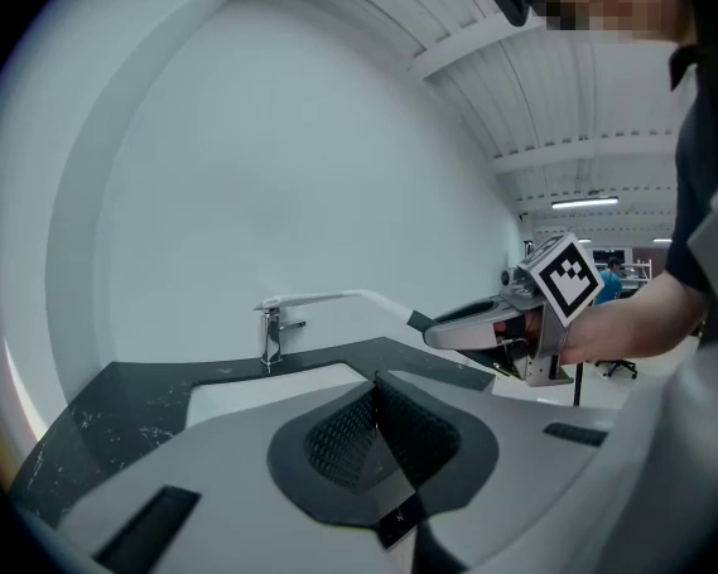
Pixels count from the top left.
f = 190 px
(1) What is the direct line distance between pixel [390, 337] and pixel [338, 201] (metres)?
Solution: Looks like 0.657 m.
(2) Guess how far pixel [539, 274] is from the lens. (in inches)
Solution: I'd say 5.2 in.
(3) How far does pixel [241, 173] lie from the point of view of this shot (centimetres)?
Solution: Roughly 48.3 cm from the viewpoint.
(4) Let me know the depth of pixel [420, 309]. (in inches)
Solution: Maybe 40.5 in.
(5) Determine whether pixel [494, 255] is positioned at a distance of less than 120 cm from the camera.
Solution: no
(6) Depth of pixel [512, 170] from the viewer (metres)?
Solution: It's about 2.036 m away.
